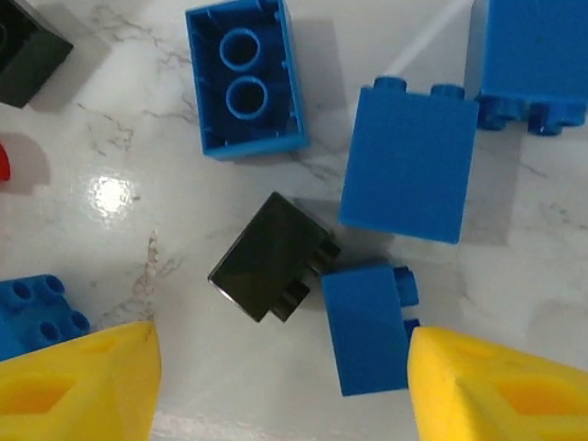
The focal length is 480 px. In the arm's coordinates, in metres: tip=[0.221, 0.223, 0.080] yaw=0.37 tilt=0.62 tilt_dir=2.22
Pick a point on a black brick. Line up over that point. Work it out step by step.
Black brick: pixel (274, 271)
Where the gripper would land: (325, 307)
Offset right in the picture ~ -0.010 m
Offset up in the picture ~ 0.013 m
Picture right, in the arm's axes = (cos(yaw), sin(yaw)) = (cos(0.37), sin(0.37)) = (0.932, 0.362)
Picture up, in the arm's axes = (-sin(yaw), cos(yaw)) = (-0.362, 0.932)
Move = offset right * picture right + offset up * picture up = -0.010 * (0.932, 0.362) + 0.013 * (-0.362, 0.932) = (-0.014, 0.008) m
New position = tip + move = (0.221, 0.223) + (-0.014, 0.008) = (0.207, 0.231) m
Length of the move = sqrt((-0.014)**2 + 0.008**2) = 0.016 m
Lined up already (within 0.02 m)? 0.016 < 0.02, so yes
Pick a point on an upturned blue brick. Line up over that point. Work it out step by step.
Upturned blue brick: pixel (246, 73)
Where the gripper would land: (325, 307)
Offset right in the picture ~ -0.022 m
Offset up in the picture ~ 0.074 m
Picture right, in the arm's axes = (cos(yaw), sin(yaw)) = (cos(0.37), sin(0.37)) = (0.932, 0.362)
Picture up, in the arm's axes = (-sin(yaw), cos(yaw)) = (-0.362, 0.932)
Move = offset right * picture right + offset up * picture up = -0.022 * (0.932, 0.362) + 0.074 * (-0.362, 0.932) = (-0.047, 0.061) m
New position = tip + move = (0.221, 0.223) + (-0.047, 0.061) = (0.174, 0.284) m
Length of the move = sqrt((-0.047)**2 + 0.061**2) = 0.077 m
Lined up already (within 0.02 m)? 0.077 >= 0.02, so no
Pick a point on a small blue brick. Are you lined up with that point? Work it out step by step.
Small blue brick: pixel (371, 328)
Where the gripper would land: (325, 307)
Offset right in the picture ~ 0.016 m
Offset up in the picture ~ -0.001 m
Picture right, in the arm's axes = (cos(yaw), sin(yaw)) = (cos(0.37), sin(0.37)) = (0.932, 0.362)
Picture up, in the arm's axes = (-sin(yaw), cos(yaw)) = (-0.362, 0.932)
Move = offset right * picture right + offset up * picture up = 0.016 * (0.932, 0.362) + (-0.001) * (-0.362, 0.932) = (0.015, 0.005) m
New position = tip + move = (0.221, 0.223) + (0.015, 0.005) = (0.236, 0.228) m
Length of the move = sqrt(0.015**2 + 0.005**2) = 0.016 m
Lined up (within 0.02 m)? 0.016 < 0.02, so yes
